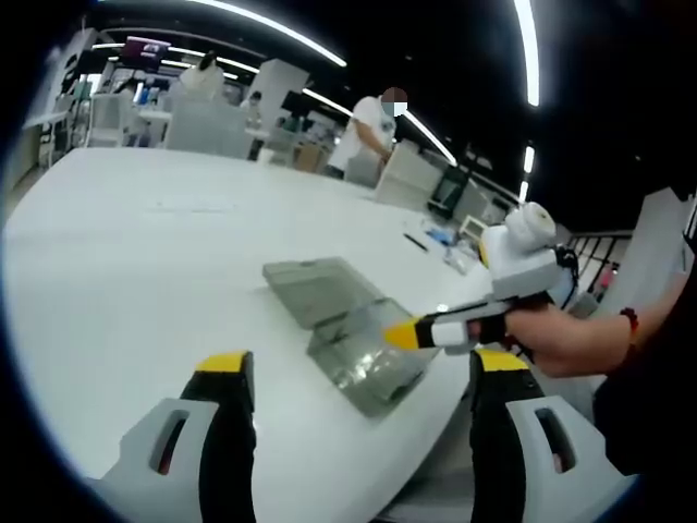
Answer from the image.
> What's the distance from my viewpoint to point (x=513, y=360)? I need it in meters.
I'd estimate 0.09m.
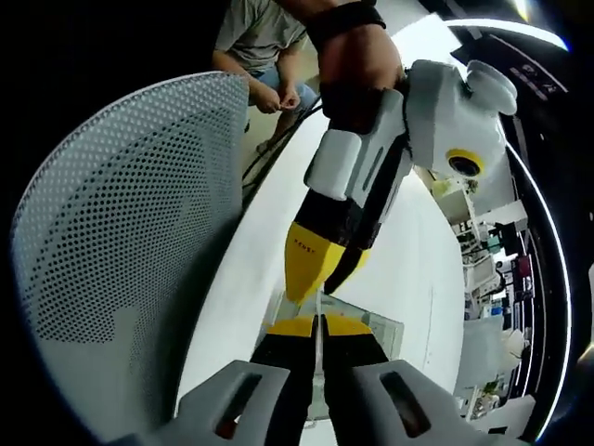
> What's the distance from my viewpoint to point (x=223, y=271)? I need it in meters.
I'd estimate 0.19m.
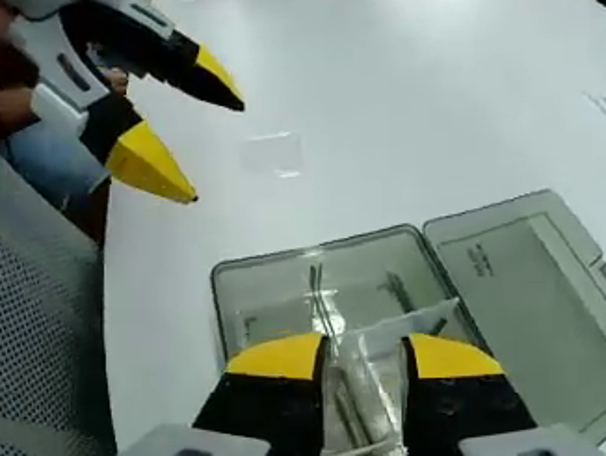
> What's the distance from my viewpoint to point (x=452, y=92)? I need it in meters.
I'd estimate 0.39m.
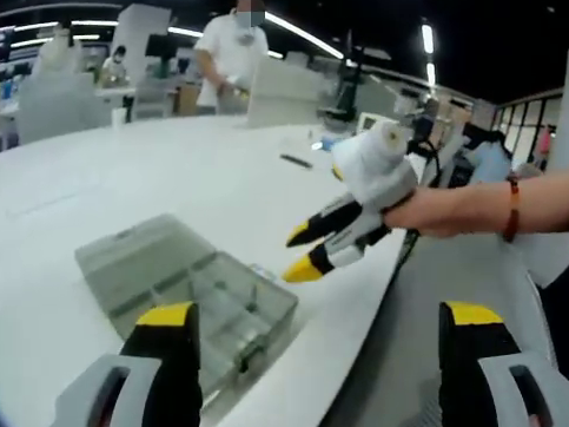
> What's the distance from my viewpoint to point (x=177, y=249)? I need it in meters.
I'd estimate 0.30m.
